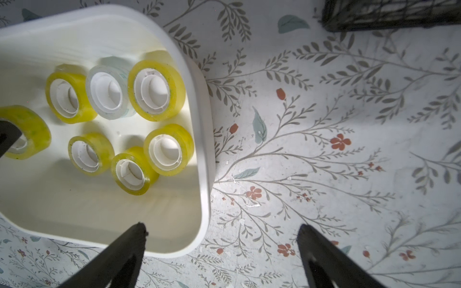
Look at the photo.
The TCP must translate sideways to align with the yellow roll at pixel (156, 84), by 7 centimeters left.
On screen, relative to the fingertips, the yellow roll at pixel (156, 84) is higher.
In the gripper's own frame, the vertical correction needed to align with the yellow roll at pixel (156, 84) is 6 centimeters up.
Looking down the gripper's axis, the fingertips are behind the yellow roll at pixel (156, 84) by 9 centimeters.
